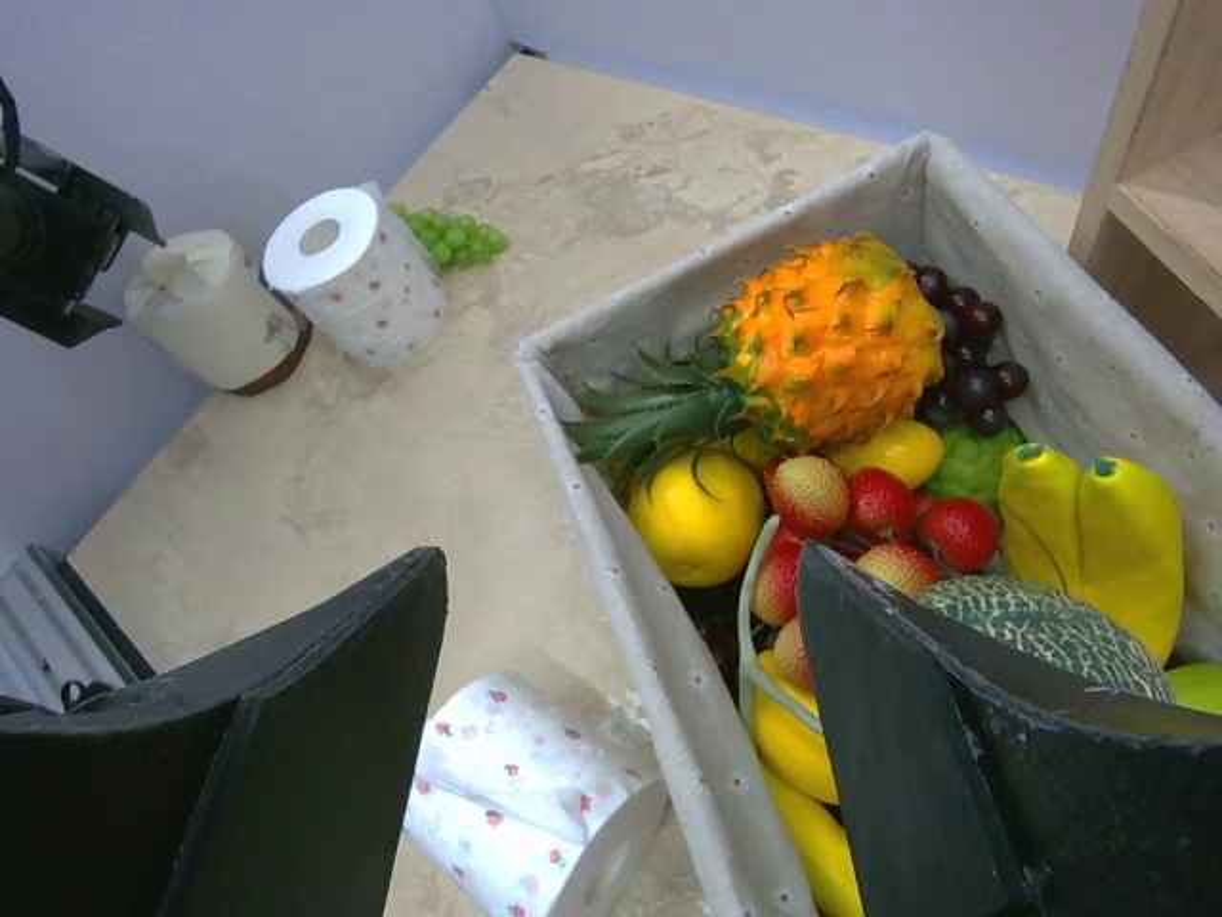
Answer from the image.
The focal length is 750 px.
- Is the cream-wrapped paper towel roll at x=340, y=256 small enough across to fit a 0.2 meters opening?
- Yes
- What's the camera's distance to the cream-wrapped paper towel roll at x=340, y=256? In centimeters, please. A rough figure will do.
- 59 centimeters
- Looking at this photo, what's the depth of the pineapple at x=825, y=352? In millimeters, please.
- 337 millimeters
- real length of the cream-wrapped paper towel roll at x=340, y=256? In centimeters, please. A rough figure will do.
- 15 centimeters
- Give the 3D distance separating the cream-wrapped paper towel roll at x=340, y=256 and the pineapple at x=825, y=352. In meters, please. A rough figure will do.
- 0.42 meters
